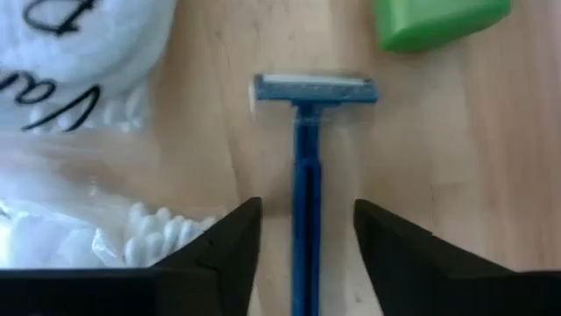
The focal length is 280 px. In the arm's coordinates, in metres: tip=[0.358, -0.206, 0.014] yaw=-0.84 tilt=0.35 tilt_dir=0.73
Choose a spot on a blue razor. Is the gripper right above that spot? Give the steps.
Blue razor: pixel (305, 175)
Spot straight below the gripper: (309, 210)
Gap right in the picture ≈ -0.001 m
Gap up in the picture ≈ 0.013 m
Picture right, in the arm's axes = (cos(yaw), sin(yaw)) = (cos(-0.84), sin(-0.84)) = (0.667, -0.745)
Picture up, in the arm's axes = (-sin(yaw), cos(yaw)) = (0.745, 0.667)
Move = gap right × picture right + gap up × picture up = -0.001 × (0.667, -0.745) + 0.013 × (0.745, 0.667) = (0.009, 0.009) m
New position = tip + move = (0.358, -0.206) + (0.009, 0.009) = (0.367, -0.197) m
Length of the move = √(0.009² + 0.009²) = 0.013 m
Lined up (within 0.02 m)? 0.013 < 0.02, so yes
